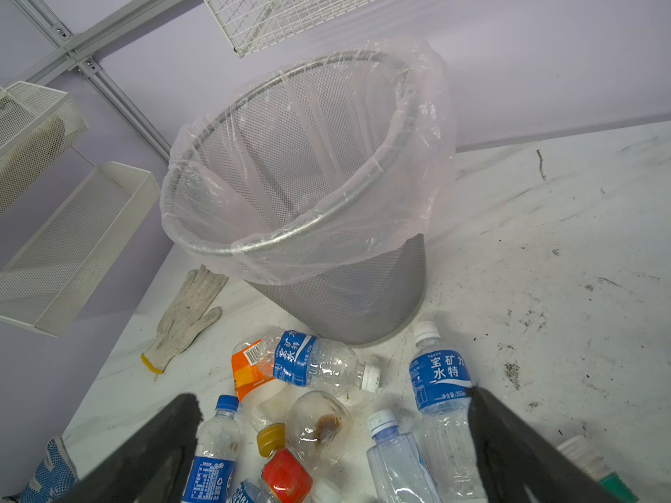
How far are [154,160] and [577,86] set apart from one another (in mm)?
932

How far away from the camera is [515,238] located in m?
0.425

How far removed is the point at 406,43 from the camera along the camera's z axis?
25.0cm

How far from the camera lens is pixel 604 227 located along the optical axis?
0.390 m

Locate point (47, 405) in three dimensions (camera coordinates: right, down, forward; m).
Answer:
(-0.569, 0.284, 0.552)

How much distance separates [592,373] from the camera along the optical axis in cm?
31.6

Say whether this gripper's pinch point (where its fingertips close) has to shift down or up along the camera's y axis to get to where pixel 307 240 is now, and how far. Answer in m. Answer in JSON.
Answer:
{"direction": "up", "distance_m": 0.055}

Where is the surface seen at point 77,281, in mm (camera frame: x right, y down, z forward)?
(-441, 47, 473)

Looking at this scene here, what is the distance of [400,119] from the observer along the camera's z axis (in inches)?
8.18

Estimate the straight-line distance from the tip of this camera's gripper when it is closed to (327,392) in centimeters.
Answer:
29.4

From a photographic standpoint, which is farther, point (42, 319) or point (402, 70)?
point (42, 319)

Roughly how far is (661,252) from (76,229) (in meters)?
0.953

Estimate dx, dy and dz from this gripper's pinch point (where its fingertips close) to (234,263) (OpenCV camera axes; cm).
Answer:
(-7.3, -3.9, 11.7)

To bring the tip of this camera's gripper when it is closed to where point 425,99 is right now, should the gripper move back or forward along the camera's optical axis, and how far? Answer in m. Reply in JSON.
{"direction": "forward", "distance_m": 0.113}

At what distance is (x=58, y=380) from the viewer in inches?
22.33

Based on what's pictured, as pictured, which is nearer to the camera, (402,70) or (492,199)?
(402,70)

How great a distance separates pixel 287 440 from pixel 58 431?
0.572m

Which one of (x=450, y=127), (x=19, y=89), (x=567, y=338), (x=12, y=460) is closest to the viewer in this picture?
(x=450, y=127)

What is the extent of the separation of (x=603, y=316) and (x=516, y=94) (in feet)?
1.168

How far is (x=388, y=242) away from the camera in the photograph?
0.757ft

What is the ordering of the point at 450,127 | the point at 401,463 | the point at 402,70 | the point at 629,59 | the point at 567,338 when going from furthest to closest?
the point at 629,59 → the point at 567,338 → the point at 401,463 → the point at 402,70 → the point at 450,127

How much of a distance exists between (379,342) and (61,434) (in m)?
0.657

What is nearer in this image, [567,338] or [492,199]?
[567,338]

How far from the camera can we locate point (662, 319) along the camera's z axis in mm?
319

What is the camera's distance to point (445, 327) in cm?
39.5

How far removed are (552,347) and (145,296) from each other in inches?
30.94

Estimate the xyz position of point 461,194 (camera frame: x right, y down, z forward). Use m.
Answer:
(0.221, -0.095, 0.502)
